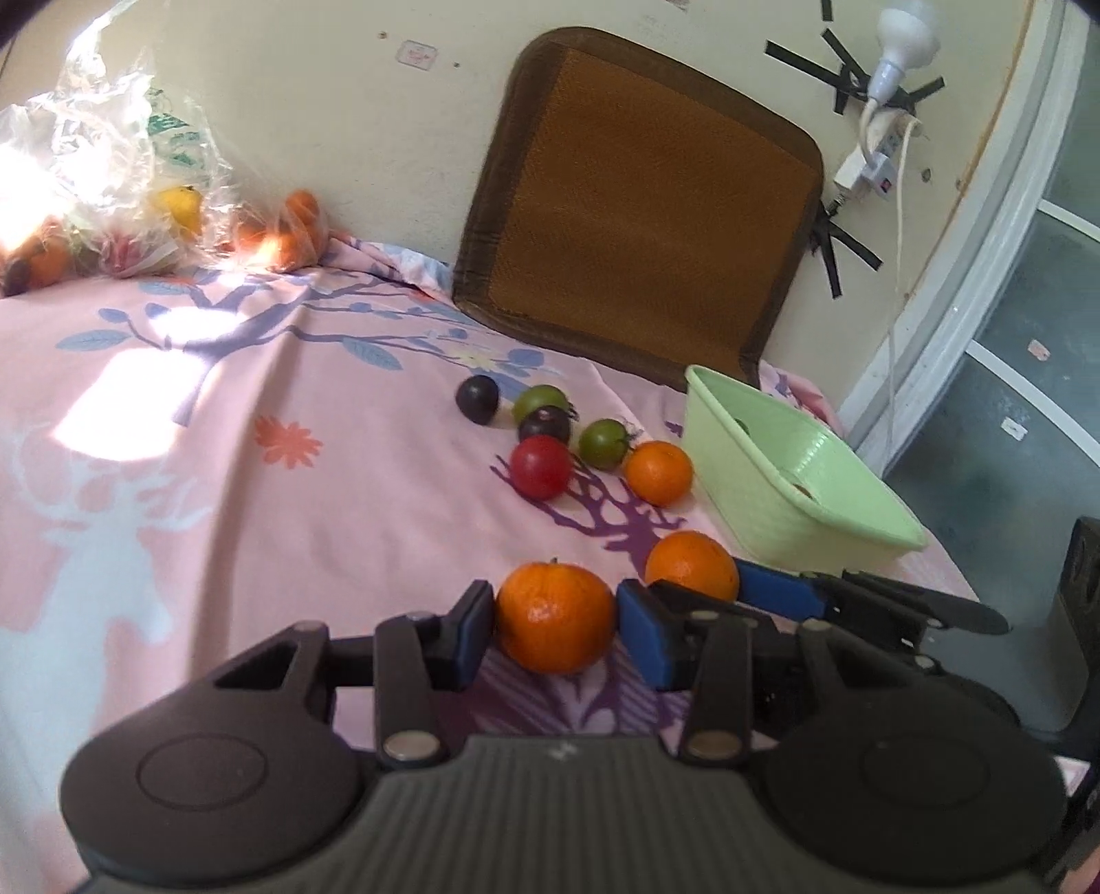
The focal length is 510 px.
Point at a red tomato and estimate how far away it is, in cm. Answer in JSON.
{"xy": [540, 467], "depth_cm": 22.1}
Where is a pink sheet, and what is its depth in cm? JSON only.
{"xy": [231, 457], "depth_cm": 15.9}
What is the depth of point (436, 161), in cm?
39.5
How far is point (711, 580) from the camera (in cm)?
18.7
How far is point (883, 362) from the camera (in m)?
0.666
